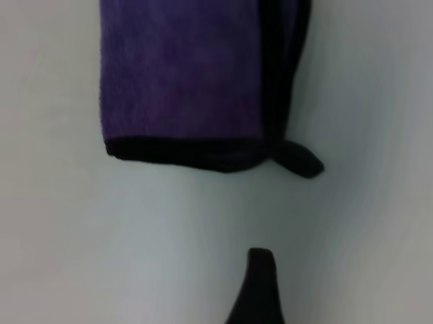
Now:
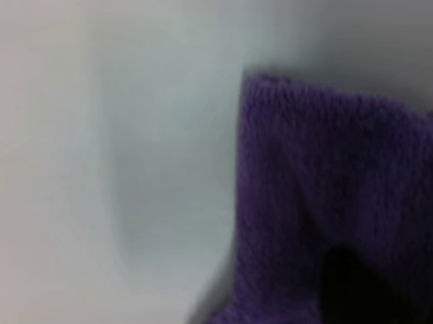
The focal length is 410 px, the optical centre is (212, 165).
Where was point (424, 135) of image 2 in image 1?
out of view
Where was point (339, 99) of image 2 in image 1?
out of view
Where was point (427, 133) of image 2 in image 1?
out of view
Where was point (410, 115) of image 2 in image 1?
out of view
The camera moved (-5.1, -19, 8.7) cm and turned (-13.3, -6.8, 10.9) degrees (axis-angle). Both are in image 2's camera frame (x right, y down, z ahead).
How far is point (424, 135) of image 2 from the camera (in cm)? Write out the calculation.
In image 1: out of view, so can't triangulate
Depth ≈ 11.2 cm
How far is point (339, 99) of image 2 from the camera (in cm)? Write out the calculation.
In image 1: out of view, so can't triangulate
Depth ≈ 11.9 cm
